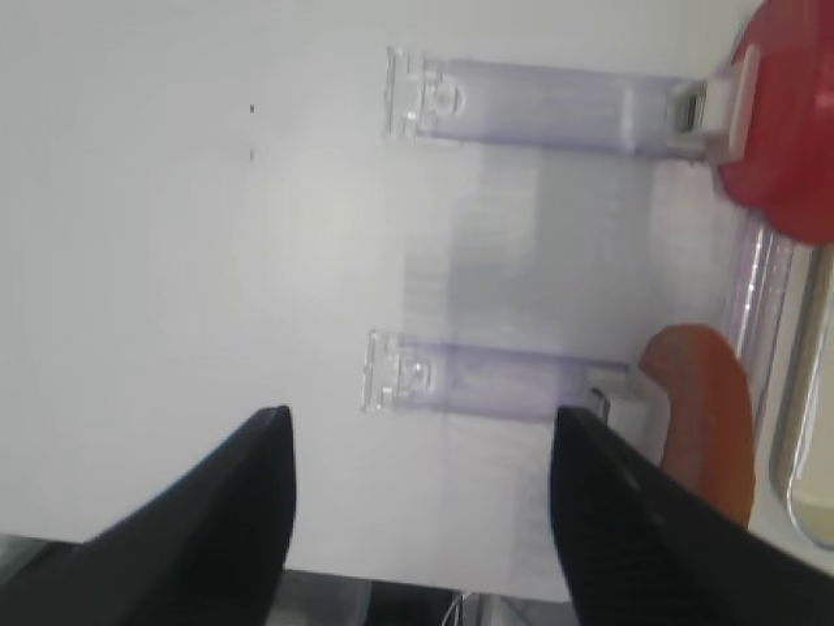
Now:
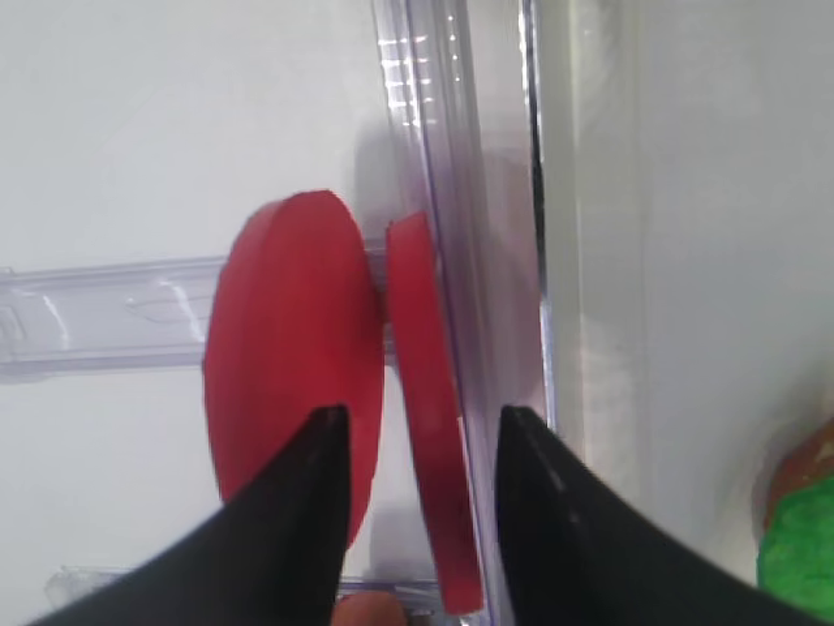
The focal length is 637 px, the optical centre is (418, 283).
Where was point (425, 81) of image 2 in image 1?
out of view
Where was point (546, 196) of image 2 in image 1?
out of view
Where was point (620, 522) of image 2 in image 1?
on the gripper
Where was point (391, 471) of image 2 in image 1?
[679, 254]
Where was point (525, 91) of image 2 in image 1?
out of view
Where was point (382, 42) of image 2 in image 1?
out of view
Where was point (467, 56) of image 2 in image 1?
out of view
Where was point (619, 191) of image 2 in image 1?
out of view
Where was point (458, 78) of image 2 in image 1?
out of view
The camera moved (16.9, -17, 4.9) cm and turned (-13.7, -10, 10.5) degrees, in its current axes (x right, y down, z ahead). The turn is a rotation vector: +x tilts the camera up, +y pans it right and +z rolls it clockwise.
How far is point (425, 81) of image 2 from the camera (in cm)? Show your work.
Same point in image 1: out of view, so can't triangulate
Depth ≈ 15.8 cm
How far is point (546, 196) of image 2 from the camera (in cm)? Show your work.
Same point in image 1: out of view, so can't triangulate
Depth ≈ 16.3 cm
